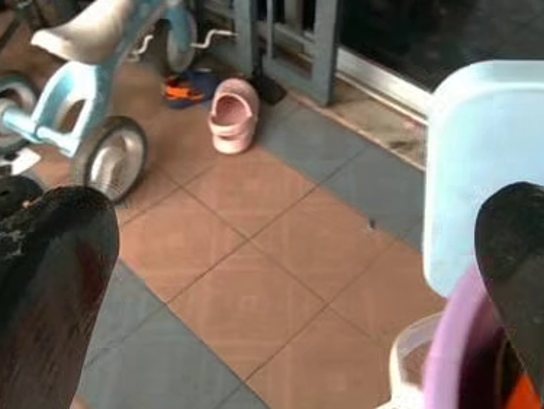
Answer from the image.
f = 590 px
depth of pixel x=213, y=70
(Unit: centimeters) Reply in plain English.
Depth: 140.3 centimetres.

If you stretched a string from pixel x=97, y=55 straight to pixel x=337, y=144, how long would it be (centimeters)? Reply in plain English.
I'd say 51.4 centimetres.

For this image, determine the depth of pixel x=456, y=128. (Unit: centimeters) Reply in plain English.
I'd say 36.3 centimetres.

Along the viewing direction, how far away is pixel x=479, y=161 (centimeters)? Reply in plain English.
Around 37.5 centimetres.

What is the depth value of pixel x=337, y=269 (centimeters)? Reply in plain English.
Roughly 105.8 centimetres from the viewpoint.

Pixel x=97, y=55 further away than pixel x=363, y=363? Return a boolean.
true

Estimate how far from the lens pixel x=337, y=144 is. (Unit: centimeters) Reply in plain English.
Maybe 125.3 centimetres.

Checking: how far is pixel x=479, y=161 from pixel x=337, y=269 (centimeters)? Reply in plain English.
Best guess: 69.7 centimetres.

